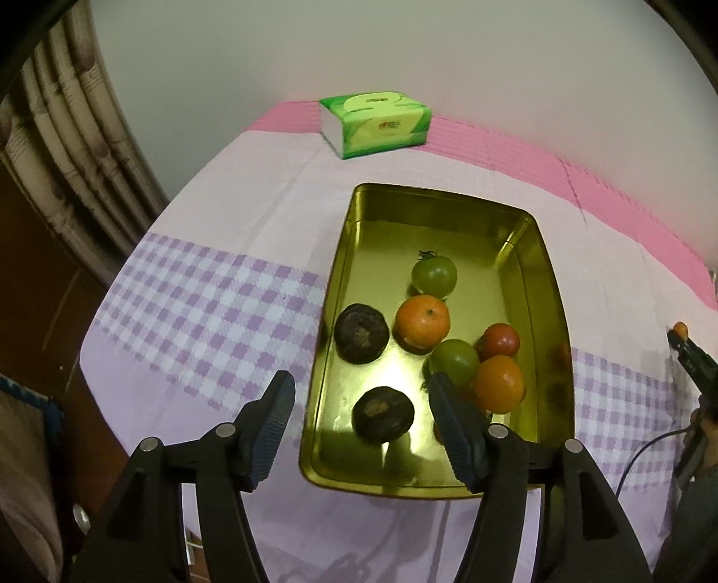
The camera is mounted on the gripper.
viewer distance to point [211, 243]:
26.0 cm
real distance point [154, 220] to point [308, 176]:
93.7 cm
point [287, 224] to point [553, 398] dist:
28.7 cm
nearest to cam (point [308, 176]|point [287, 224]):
point [287, 224]
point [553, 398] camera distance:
16.2 cm
